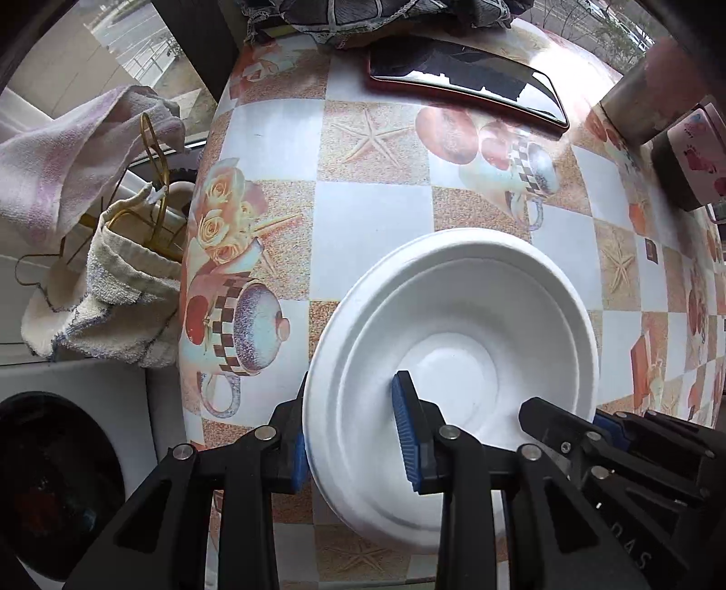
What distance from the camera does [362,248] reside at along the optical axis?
5.44 inches

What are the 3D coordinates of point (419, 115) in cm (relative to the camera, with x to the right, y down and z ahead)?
(4.0, -12.3, 14.3)

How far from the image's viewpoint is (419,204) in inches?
5.51

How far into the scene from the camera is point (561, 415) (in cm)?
9.3

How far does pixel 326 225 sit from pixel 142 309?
22.0 cm

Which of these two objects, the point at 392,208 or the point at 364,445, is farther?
the point at 392,208

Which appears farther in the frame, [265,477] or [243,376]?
[243,376]

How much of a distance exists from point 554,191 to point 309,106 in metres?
0.169

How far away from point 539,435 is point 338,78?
0.246 metres

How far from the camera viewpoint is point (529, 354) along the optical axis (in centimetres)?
12.6

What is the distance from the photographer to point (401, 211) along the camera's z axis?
14.0 centimetres

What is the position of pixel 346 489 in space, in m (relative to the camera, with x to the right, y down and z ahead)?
(-0.003, 0.062, 0.081)

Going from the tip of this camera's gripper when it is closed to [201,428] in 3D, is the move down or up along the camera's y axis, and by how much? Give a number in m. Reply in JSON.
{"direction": "down", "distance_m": 0.033}

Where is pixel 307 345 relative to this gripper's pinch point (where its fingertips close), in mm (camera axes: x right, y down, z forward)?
(-23, -17, 4)

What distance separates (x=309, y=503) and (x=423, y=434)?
0.099m

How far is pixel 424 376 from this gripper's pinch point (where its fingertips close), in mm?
34

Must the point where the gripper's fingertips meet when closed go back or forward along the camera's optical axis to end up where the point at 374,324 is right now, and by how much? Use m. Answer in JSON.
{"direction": "back", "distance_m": 0.023}

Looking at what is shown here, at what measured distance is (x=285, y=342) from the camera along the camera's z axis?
133 millimetres

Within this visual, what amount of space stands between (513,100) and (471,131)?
0.054 m

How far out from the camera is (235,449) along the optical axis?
70 millimetres

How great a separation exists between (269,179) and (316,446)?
0.436ft

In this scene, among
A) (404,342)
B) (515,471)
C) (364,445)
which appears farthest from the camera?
(404,342)

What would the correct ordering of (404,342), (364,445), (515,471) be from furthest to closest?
(404,342) → (364,445) → (515,471)

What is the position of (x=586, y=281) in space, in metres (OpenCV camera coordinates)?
(0.149, -0.018, 0.135)

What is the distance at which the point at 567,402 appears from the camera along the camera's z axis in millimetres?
105

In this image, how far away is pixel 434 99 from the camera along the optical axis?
14.4cm

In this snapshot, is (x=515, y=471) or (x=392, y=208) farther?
(x=392, y=208)
